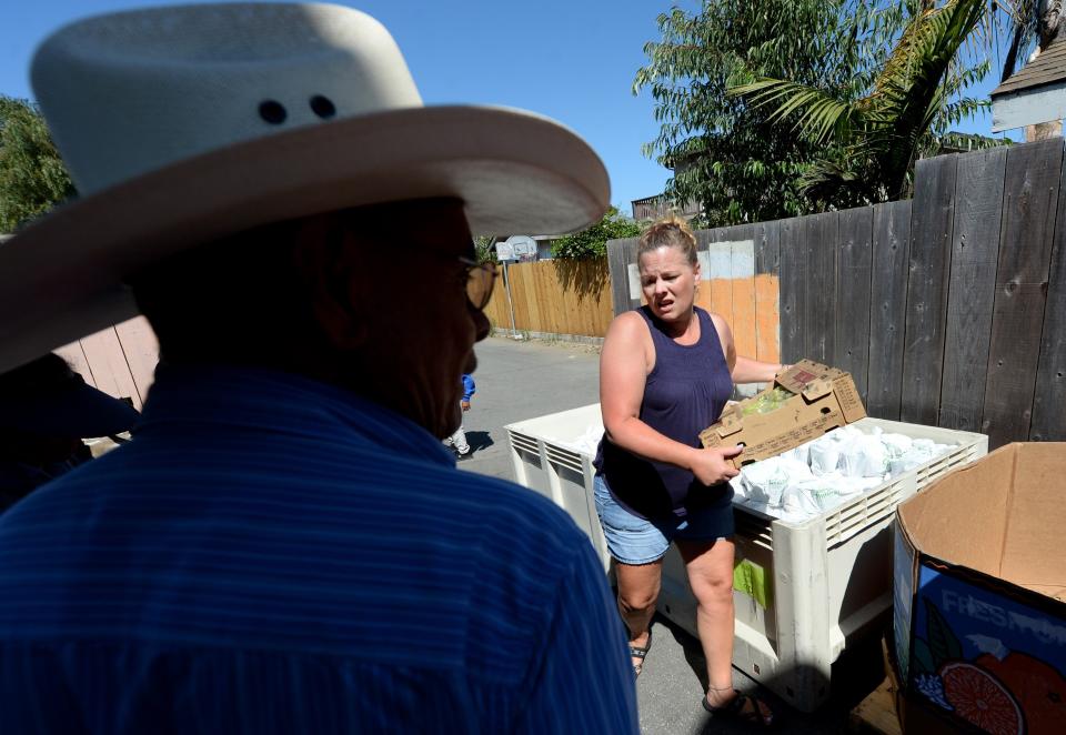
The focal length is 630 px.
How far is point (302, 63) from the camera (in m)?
0.904
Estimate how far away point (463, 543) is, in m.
0.817
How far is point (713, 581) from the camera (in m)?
2.119
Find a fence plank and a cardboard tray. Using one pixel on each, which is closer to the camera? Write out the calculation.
Fence plank: pixel (972, 288), depth ≈ 276.4 cm
Cardboard tray: pixel (793, 415), depth ≈ 202.8 cm
Comparison: 202.8 < 276.4
Closer to the camera: cardboard tray
